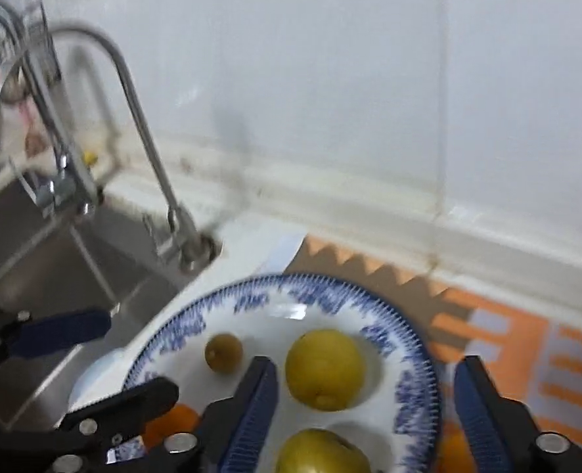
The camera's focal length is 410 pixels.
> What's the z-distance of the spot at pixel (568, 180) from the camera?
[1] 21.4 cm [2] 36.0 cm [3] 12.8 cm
1
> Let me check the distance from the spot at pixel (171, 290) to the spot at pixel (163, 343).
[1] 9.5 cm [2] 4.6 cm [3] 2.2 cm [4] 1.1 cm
1
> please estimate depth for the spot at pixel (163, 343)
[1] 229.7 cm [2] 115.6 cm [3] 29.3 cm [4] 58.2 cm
3
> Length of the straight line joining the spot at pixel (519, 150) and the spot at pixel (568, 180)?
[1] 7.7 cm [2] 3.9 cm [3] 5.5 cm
2
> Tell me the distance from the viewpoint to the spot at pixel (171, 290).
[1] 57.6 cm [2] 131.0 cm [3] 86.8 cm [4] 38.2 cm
4
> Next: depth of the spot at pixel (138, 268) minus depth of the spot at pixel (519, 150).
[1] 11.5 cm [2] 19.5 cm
2
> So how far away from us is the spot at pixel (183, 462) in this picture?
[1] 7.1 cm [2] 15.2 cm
1
